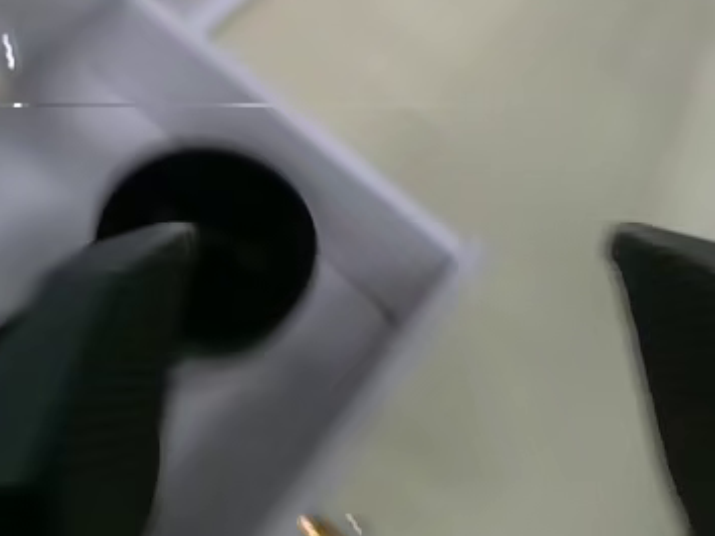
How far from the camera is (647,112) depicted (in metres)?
0.33

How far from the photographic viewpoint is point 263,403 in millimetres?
211

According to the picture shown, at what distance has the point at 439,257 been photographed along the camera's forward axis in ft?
0.66

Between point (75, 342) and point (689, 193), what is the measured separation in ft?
0.96

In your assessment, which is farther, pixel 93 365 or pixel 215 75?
pixel 215 75

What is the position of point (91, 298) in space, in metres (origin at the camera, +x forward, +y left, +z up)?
(0.071, 0.024, -0.003)

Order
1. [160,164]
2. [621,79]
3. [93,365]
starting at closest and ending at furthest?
1. [93,365]
2. [160,164]
3. [621,79]

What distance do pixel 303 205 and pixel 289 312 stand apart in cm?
4.7

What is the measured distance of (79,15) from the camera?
16.1cm

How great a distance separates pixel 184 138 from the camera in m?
0.21

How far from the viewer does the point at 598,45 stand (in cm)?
34.0

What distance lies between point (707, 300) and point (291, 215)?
0.13m

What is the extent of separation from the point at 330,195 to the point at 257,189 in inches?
0.86

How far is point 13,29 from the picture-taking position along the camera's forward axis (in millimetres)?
141

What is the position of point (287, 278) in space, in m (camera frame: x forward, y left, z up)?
(0.170, 0.015, -0.002)

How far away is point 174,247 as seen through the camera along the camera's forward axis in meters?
0.09

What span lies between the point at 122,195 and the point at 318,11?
0.527 feet

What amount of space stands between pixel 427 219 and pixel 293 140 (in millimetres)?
38

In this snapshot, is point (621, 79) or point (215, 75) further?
point (621, 79)

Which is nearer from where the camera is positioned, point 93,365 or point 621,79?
point 93,365

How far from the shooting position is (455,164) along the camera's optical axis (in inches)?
10.99

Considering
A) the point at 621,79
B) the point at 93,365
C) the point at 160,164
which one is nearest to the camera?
the point at 93,365

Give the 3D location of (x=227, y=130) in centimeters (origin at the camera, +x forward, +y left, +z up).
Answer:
(20.4, 3.4, 3.6)
